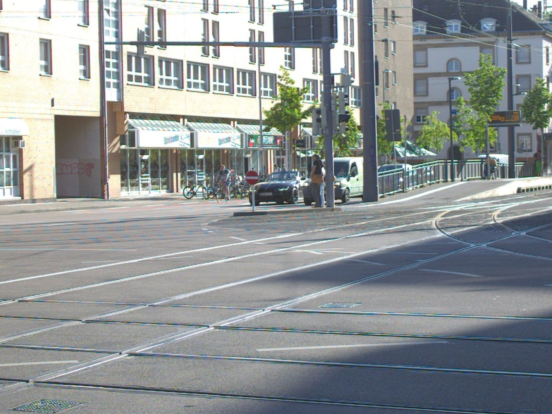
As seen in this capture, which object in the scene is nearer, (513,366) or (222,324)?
(513,366)

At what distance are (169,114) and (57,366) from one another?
66659 mm

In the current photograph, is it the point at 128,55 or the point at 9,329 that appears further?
the point at 128,55

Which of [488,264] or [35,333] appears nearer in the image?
[35,333]

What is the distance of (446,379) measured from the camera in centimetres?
883

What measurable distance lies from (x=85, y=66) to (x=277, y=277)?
52801 millimetres

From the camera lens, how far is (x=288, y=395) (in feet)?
26.8

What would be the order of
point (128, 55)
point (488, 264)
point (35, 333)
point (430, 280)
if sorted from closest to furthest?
point (35, 333)
point (430, 280)
point (488, 264)
point (128, 55)

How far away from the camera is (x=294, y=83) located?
79487 millimetres

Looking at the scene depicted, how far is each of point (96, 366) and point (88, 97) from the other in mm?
59024

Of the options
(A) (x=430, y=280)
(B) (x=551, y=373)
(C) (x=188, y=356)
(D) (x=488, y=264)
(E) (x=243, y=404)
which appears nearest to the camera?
(E) (x=243, y=404)

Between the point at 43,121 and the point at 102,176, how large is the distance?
25.4ft

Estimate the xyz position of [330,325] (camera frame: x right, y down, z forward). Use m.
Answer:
(0.48, 1.03, 11.67)

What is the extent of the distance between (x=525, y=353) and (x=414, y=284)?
5159mm

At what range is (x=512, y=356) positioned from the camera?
32.1 feet

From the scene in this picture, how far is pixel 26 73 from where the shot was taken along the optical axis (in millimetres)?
62054

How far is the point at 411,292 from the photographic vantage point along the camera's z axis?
14.2m

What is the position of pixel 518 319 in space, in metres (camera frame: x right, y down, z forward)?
(2.17, 1.00, 11.97)

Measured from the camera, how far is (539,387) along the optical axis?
857 centimetres

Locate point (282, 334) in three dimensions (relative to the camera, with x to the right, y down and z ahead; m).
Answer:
(0.06, 1.04, 11.00)

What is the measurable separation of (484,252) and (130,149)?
55.0m

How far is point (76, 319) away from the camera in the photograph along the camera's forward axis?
11884 millimetres

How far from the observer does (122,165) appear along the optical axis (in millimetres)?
72345
